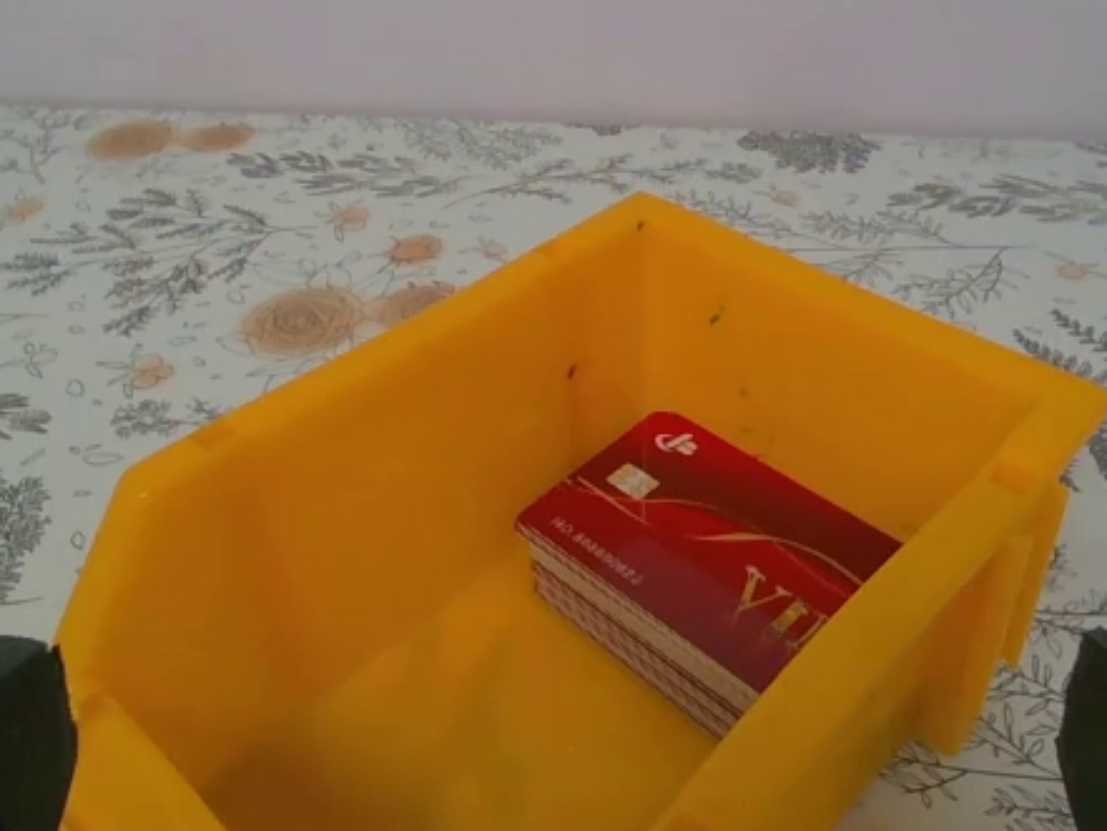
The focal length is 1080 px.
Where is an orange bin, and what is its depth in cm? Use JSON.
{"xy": [312, 528], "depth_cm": 21.8}
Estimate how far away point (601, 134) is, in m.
0.47
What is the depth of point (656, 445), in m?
0.27
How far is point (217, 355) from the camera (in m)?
0.35
